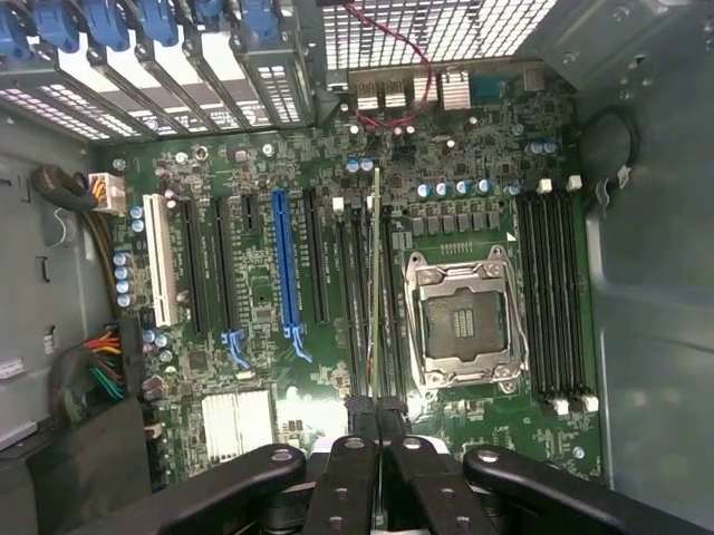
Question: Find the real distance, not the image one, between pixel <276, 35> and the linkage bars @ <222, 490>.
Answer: Approx. 17.7 cm.

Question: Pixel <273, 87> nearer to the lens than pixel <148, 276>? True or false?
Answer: True.

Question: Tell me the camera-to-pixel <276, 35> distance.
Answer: Approx. 18.6 cm.

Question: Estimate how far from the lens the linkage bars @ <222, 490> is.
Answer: Approx. 8.4 cm.

